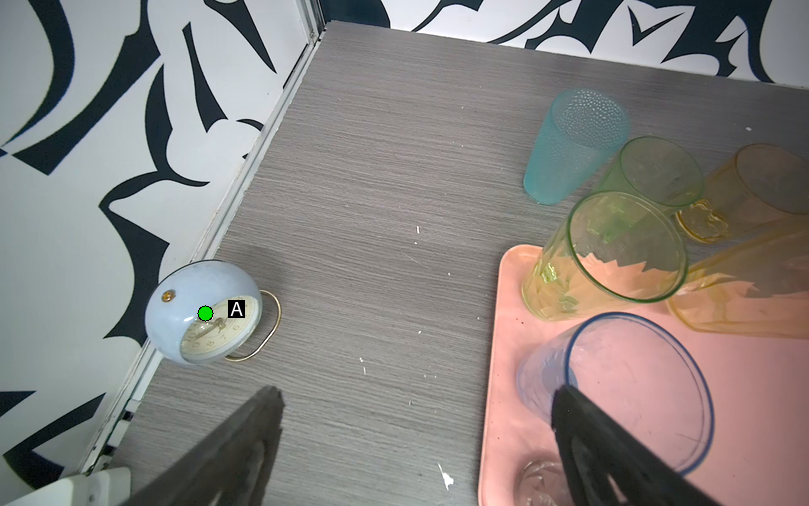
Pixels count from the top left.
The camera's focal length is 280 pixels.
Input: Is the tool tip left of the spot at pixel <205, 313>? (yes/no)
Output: no
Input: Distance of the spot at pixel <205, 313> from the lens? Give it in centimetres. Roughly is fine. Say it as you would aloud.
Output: twenty-five centimetres
